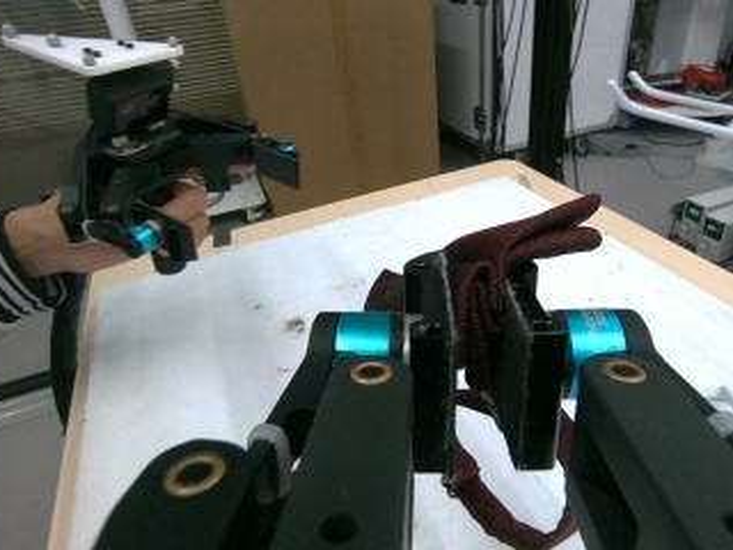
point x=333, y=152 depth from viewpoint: 2.006 metres
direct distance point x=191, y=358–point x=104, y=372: 0.072 metres
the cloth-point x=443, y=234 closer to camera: the cloth
